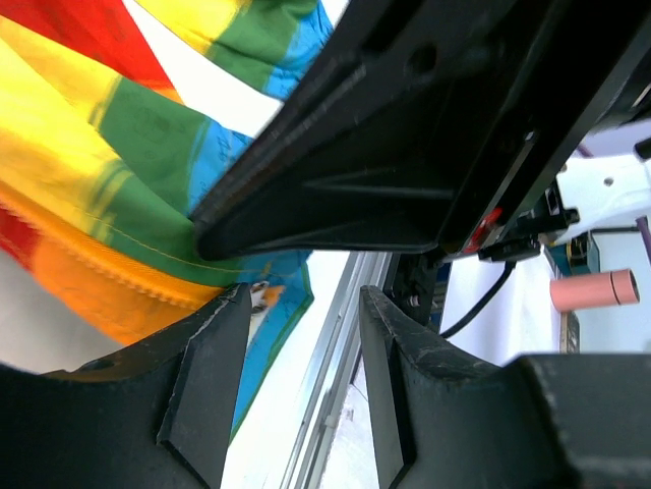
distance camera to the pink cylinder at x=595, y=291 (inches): 28.9
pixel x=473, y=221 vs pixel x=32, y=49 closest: pixel x=473, y=221
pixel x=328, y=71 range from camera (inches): 4.2
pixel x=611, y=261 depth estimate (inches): 89.8
